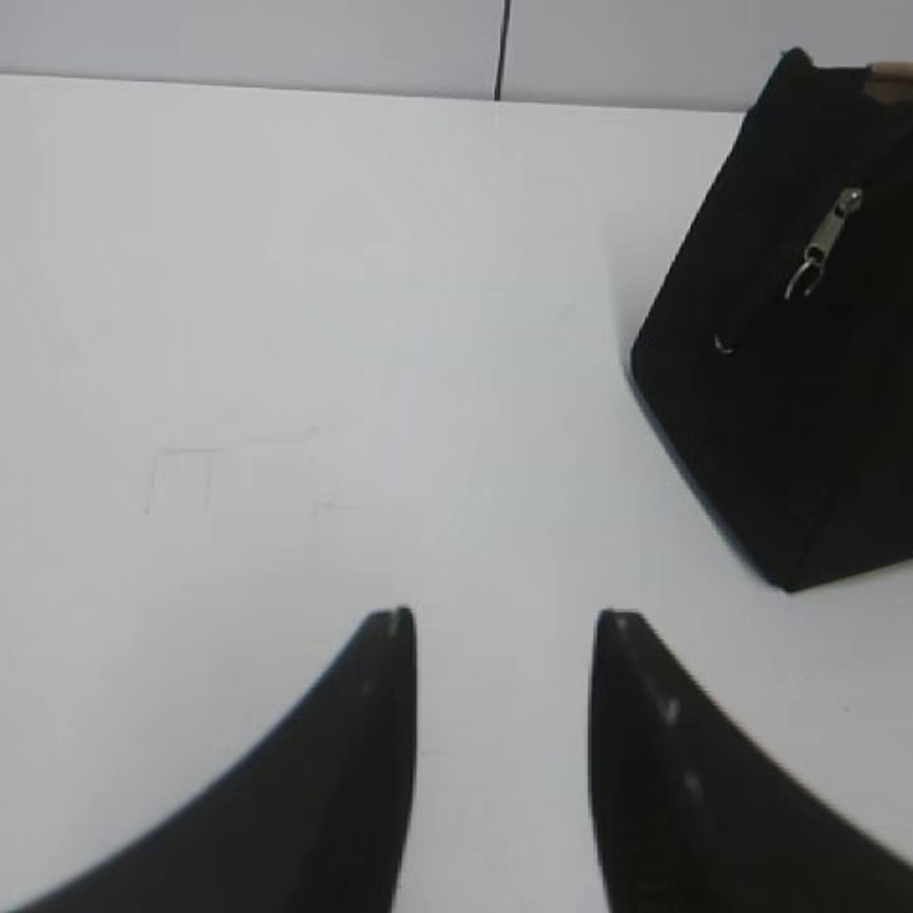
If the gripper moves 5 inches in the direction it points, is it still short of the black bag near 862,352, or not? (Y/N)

Y

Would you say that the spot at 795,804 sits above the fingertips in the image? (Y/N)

N

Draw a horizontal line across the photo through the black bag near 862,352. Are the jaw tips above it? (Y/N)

N

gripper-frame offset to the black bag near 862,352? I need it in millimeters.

136 millimeters right / 24 millimeters down / 240 millimeters forward

